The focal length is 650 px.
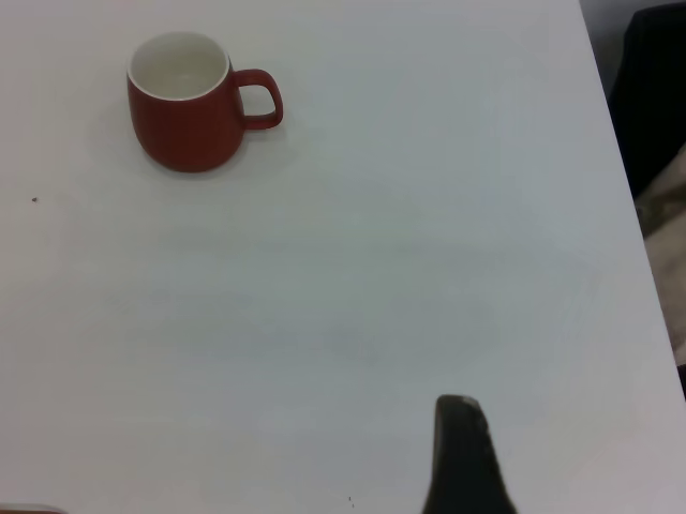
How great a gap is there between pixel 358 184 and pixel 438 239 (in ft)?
0.280

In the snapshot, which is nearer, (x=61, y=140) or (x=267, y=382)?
(x=267, y=382)

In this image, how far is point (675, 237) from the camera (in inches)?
29.72

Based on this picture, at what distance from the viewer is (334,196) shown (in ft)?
1.832

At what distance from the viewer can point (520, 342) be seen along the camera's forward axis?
1.641 ft

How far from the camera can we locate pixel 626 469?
0.456 metres

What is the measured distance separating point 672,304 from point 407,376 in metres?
0.375

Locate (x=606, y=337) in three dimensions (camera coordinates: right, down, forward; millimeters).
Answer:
(207, 58, 506)

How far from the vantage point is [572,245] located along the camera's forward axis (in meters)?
0.547

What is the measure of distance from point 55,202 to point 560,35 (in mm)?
513

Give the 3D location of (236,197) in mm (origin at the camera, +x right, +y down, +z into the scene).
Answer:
(-85, -55, 552)

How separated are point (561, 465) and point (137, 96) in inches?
16.00

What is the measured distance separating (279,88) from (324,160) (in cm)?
9.4

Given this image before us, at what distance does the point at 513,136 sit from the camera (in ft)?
1.980

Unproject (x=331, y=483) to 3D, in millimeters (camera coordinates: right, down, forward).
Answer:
(-4, 149, 441)

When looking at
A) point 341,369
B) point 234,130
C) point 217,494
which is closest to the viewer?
point 217,494

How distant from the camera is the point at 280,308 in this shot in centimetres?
50.3

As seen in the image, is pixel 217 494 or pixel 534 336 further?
pixel 534 336

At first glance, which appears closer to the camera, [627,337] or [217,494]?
[217,494]

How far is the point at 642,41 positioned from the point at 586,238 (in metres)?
0.395

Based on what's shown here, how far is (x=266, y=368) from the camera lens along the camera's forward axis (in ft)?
1.569

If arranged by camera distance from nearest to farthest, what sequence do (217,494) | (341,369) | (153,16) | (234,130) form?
(217,494) → (341,369) → (234,130) → (153,16)

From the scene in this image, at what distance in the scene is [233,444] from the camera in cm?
45.0
